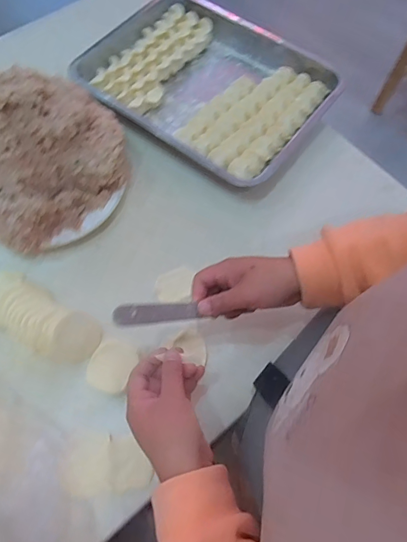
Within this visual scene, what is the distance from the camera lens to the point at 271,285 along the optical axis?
374mm

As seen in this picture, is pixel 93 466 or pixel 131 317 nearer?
pixel 131 317

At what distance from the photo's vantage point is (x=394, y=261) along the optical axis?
34.8 cm

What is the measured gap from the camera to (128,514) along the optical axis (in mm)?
425

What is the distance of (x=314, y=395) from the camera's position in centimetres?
25.8

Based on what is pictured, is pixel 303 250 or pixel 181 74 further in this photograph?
pixel 181 74

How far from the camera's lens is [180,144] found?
54.6 centimetres

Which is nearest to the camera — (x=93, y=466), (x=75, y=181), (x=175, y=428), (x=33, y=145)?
(x=175, y=428)

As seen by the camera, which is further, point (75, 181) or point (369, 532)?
point (75, 181)

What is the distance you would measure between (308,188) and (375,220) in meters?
0.199

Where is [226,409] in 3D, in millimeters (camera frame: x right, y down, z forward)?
(28, 166, 454)

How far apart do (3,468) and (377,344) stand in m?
0.383

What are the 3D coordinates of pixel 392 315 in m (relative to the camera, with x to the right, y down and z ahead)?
(0.120, 0.028, 0.233)

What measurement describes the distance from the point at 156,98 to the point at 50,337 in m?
0.415

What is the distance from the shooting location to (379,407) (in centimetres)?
20.0

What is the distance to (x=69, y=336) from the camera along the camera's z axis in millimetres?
459

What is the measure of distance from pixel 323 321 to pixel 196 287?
0.525 ft

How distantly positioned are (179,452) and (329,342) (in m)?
0.158

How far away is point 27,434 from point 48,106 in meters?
0.390

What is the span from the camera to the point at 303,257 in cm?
37.8

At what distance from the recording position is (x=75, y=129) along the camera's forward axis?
1.567ft

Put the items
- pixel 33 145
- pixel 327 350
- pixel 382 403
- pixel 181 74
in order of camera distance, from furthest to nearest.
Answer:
pixel 181 74, pixel 33 145, pixel 327 350, pixel 382 403

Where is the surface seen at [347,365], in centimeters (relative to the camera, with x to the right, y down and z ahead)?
(9.4, 6.1, 24.3)
